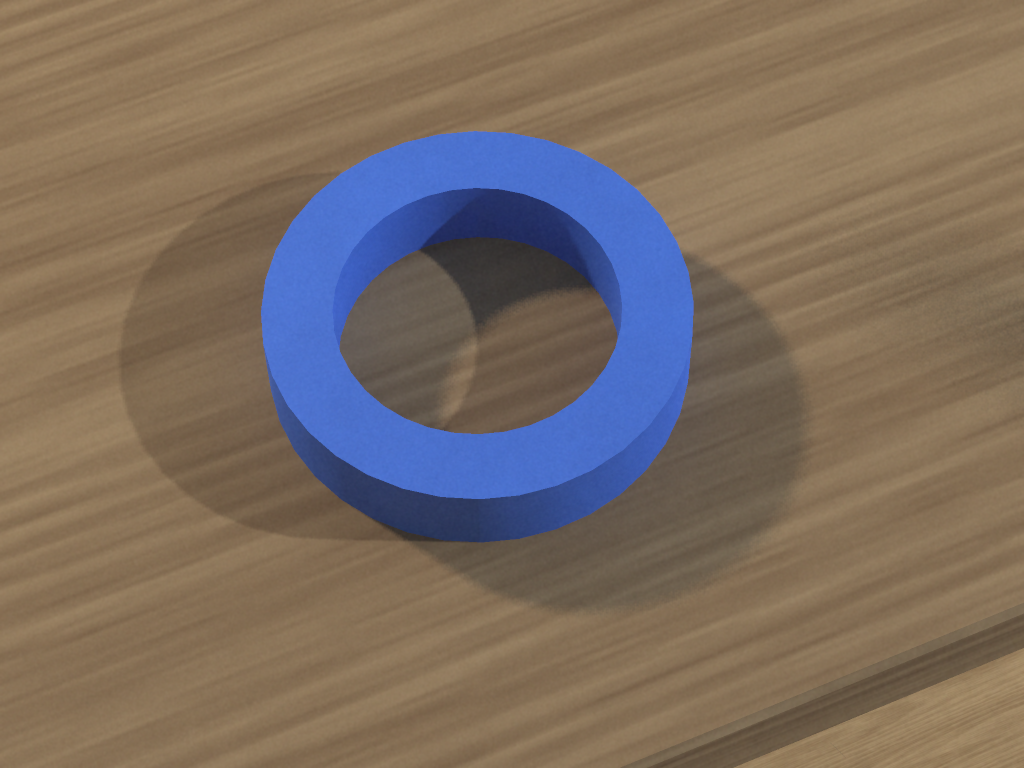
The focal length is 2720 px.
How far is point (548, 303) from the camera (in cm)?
74.3
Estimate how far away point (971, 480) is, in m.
0.71
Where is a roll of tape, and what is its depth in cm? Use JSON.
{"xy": [486, 467], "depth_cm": 69.0}
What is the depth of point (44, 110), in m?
0.78
